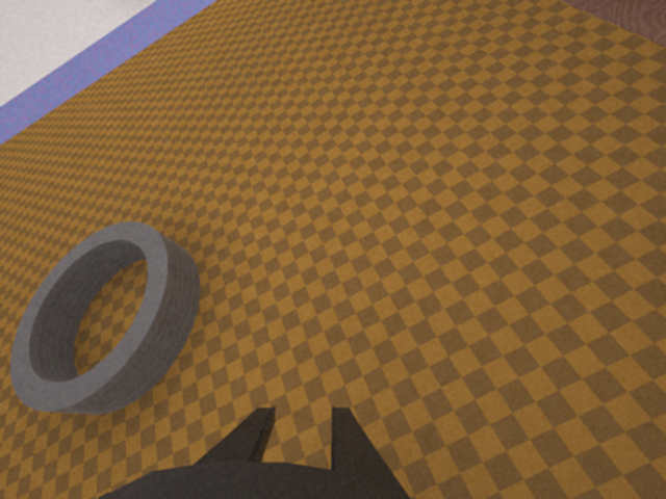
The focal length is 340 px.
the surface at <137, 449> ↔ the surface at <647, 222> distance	22.8 centimetres
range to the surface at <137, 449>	15.3 centimetres
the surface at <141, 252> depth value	20.4 centimetres
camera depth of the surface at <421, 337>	13.3 centimetres
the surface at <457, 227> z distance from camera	14.9 centimetres
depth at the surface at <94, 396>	14.8 centimetres
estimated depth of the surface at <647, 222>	12.4 centimetres
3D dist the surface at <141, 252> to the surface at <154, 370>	7.7 centimetres
